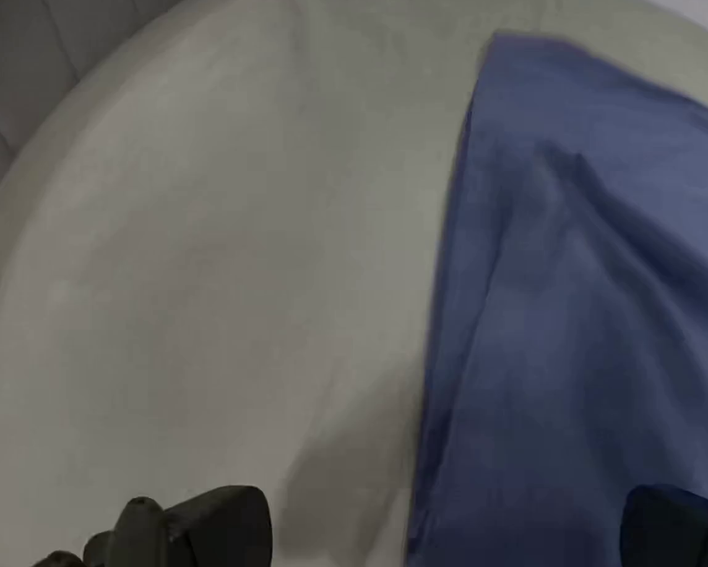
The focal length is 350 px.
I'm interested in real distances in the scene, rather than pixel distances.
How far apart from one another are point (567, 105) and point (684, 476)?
0.679 ft

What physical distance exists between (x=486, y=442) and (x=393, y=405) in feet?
0.105

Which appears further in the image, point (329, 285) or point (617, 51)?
point (617, 51)

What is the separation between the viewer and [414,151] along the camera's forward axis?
158 millimetres

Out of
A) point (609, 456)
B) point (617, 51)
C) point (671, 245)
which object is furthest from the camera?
point (617, 51)

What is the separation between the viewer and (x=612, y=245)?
12.3cm

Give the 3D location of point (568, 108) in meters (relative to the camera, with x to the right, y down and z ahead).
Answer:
(0.120, -0.111, 0.169)

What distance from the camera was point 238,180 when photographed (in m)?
0.164

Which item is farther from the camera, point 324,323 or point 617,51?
point 617,51

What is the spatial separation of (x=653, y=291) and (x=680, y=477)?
79mm

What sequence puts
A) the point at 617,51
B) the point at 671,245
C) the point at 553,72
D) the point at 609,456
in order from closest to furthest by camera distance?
the point at 609,456
the point at 671,245
the point at 553,72
the point at 617,51

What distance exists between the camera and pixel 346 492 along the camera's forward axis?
0.315ft

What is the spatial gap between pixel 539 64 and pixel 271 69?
7.16 inches

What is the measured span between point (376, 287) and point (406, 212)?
36mm

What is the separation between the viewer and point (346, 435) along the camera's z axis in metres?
0.104

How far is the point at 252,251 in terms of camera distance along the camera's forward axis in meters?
0.143

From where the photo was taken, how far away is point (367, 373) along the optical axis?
11.2cm

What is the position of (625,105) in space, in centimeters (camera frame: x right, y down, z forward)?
(17.2, -13.2, 17.2)

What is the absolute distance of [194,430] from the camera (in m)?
0.112

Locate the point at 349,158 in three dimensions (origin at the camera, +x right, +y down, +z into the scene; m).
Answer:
(-0.004, -0.058, 0.160)

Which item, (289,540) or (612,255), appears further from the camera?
(612,255)

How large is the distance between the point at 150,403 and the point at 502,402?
0.130m

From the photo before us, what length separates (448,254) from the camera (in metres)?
0.129
